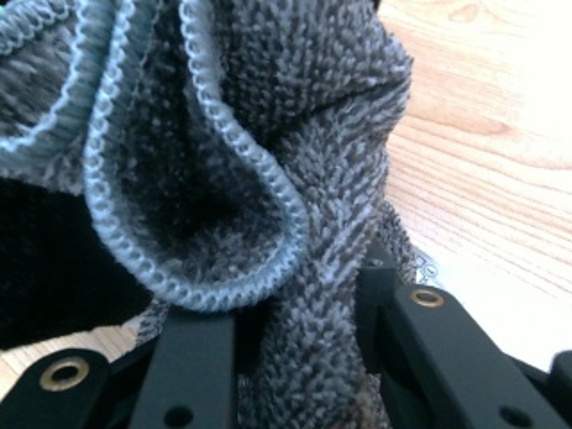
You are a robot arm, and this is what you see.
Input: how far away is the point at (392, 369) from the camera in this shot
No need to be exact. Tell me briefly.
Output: Roughly 7cm.
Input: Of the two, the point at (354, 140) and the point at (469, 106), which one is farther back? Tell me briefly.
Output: The point at (469, 106) is the farther one.
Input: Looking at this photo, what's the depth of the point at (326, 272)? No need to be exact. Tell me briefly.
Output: Depth: 8cm.
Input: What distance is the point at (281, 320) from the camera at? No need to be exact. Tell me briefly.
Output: Depth: 7cm.
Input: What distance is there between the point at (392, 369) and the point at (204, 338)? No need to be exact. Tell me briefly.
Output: Best guess: 3cm.
